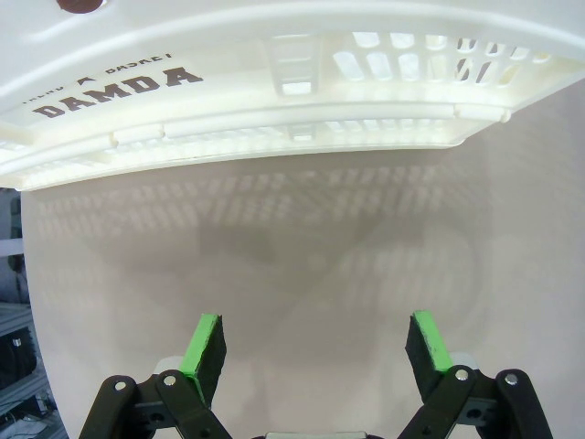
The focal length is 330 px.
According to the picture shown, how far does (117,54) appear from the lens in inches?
2.63

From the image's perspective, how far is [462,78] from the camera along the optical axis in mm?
115

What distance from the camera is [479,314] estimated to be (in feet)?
0.716

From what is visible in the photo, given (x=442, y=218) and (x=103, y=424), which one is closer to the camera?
(x=103, y=424)

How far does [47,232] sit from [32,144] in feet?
0.472

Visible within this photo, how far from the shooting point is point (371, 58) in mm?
97

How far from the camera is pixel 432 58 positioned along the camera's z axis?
9.6cm

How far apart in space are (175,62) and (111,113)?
52 mm

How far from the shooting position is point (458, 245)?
218 millimetres

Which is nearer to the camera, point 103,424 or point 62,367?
point 103,424

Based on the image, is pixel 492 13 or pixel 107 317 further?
pixel 107 317

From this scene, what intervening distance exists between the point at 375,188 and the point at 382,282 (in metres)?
0.065

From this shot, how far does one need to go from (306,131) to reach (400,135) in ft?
0.200

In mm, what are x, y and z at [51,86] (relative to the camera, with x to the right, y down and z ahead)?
(-72, -42, 75)

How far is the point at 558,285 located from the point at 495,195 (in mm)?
104

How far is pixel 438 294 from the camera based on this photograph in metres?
0.220

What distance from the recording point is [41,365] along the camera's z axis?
3.320 ft

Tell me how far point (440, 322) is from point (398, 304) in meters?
0.037

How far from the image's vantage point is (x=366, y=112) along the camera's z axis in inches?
5.20

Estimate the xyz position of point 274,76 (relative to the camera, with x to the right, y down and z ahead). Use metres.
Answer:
(-0.006, -0.051, 0.106)

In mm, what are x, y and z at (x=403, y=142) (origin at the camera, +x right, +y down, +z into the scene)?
(73, -54, 204)

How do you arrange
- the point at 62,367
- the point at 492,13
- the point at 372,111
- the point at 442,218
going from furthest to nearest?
the point at 62,367 → the point at 442,218 → the point at 372,111 → the point at 492,13

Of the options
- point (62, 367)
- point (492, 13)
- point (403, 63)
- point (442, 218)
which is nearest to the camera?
point (492, 13)
